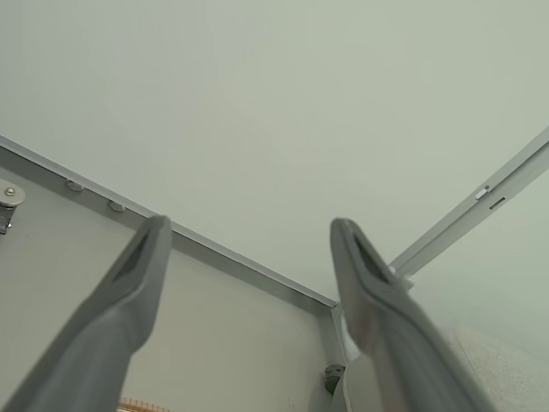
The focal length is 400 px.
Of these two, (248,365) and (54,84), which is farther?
(248,365)

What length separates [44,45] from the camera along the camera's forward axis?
1.868ft

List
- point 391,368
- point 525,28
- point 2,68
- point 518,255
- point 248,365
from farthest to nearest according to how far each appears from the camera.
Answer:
point 518,255
point 248,365
point 525,28
point 2,68
point 391,368

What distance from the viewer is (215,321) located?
30.69 inches

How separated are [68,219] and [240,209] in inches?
12.96

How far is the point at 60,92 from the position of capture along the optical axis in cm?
61.3

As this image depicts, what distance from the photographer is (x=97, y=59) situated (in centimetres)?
59.1

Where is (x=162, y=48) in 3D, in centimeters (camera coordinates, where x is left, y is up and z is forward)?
(17.1, 24.3, 59.5)

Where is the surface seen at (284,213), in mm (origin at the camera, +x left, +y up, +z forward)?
(-19, -14, 799)

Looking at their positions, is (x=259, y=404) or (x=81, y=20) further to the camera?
(x=259, y=404)

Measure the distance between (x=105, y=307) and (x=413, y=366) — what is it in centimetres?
5.5

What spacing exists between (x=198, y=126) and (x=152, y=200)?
0.179m

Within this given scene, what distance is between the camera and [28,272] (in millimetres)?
591

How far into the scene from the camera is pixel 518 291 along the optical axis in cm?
100.7

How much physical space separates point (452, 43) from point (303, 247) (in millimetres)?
459

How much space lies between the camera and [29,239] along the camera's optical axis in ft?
2.079

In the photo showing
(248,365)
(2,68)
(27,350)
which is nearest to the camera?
(27,350)

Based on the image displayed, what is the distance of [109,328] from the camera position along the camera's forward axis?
69 mm

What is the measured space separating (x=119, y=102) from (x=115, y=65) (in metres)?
0.060

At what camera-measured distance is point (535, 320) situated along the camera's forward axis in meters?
1.077

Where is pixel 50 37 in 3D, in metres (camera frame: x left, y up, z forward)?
(0.337, 0.256, 0.564)

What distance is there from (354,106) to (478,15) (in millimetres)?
221

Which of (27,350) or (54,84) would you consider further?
(54,84)
